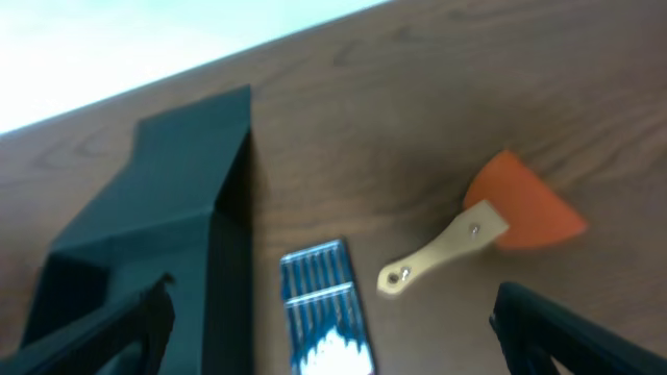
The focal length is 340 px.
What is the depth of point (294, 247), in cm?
36.6
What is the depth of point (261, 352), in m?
0.33
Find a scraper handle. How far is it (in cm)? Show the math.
Position in the image: (477, 225)
Edge pixels: (379, 289), (497, 214)
Apparent size = √((497 − 379)² + (289 − 214)²) = 140 px
True size ≈ 13.4 cm
Depth = focal length × true size ÷ apparent size = 340 × 13.4 ÷ 140 = 32.5 cm
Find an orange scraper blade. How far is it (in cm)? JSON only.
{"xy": [543, 219], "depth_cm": 30.3}
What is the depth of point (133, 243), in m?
0.36
